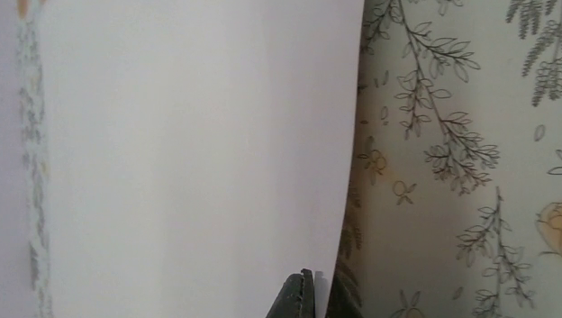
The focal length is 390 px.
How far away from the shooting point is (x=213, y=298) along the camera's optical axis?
236mm

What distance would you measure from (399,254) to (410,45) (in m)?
0.08

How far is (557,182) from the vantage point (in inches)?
4.53

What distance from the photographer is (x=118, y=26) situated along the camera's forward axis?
0.28 meters

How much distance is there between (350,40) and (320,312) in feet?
0.40

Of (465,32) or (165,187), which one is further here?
(165,187)

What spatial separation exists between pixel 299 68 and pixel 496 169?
0.10 m

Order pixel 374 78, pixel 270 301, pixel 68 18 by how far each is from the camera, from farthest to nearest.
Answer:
pixel 68 18 > pixel 270 301 > pixel 374 78

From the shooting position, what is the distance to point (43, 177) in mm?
440

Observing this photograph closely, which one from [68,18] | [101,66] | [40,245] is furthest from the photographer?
[40,245]

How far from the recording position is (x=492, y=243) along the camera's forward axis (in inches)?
5.09

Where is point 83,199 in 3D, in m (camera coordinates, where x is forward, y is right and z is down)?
(0.346, -0.169, 0.035)

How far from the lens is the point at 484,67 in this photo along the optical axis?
12.8cm

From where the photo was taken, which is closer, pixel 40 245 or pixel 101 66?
pixel 101 66

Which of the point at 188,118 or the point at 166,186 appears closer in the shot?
the point at 188,118

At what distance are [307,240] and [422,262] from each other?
57 mm

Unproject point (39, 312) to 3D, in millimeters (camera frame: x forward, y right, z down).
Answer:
(477, -284, 180)

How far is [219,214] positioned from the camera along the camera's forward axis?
227mm

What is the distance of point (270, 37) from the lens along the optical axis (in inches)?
7.65

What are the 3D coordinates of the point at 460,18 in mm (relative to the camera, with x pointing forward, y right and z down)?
(132, 63, -50)

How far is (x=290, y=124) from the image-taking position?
0.19 m

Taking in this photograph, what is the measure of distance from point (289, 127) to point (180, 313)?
153 millimetres

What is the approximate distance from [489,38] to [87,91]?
11.89 inches
